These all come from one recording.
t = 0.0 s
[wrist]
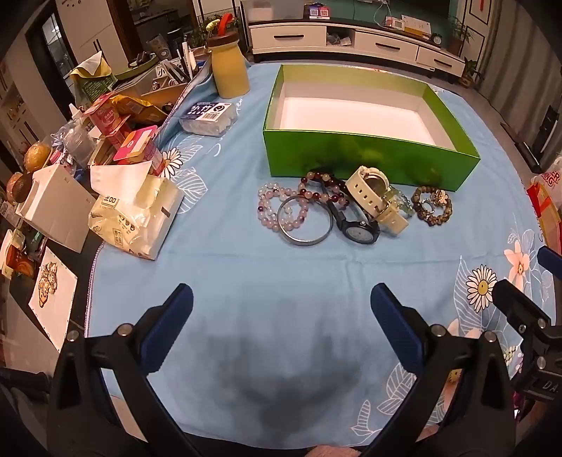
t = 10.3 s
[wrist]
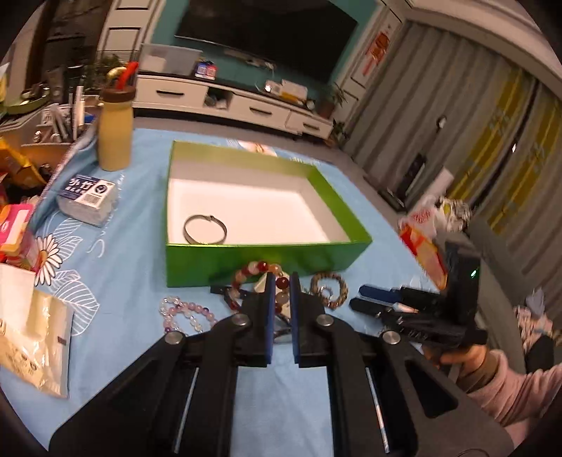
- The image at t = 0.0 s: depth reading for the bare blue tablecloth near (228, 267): 215 millimetres.
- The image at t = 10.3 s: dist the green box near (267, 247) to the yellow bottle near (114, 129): 303 millimetres.
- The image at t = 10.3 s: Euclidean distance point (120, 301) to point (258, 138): 1884 millimetres.
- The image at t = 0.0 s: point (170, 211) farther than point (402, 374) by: 88 millimetres.
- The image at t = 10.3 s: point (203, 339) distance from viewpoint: 69 millimetres.
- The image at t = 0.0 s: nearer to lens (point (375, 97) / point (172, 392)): Point (172, 392).
